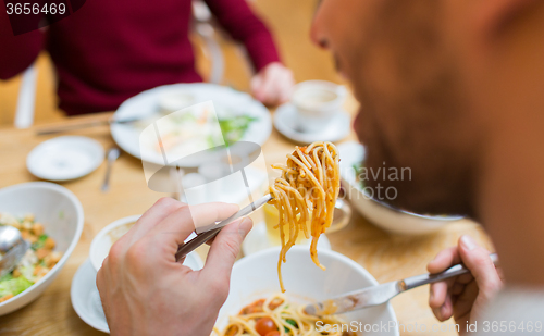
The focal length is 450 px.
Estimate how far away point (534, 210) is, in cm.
23.7
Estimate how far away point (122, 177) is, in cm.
66.2
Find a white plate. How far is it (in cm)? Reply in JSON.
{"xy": [200, 95], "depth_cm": 84.5}
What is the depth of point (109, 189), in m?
0.639
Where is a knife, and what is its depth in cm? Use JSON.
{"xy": [381, 293], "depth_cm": 45.9}
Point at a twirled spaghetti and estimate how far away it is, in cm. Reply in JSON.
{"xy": [306, 196], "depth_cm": 41.4}
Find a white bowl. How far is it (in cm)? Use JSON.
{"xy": [304, 285], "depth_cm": 51.8}
